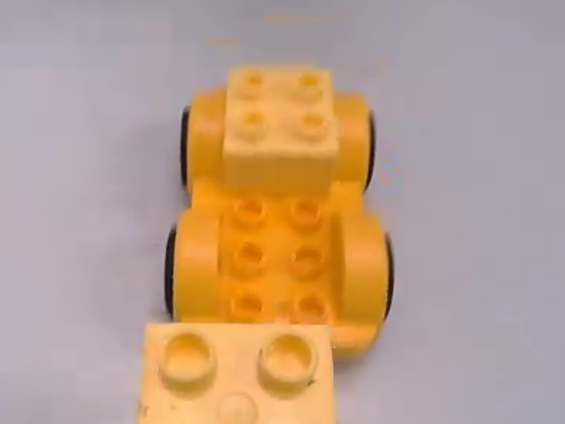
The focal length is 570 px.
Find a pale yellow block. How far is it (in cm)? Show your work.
Pixel: (283, 127)
Opposite edges: (226, 129), (338, 129)
Apparent span = 338 - 226 = 112 px
Actual span ~ 3.2 cm
Depth = focal length * actual span / apparent span = 570 * 3.2 / 112 = 16.3 cm
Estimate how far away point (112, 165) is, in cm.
21.1
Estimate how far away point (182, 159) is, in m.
0.192
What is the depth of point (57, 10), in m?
0.261
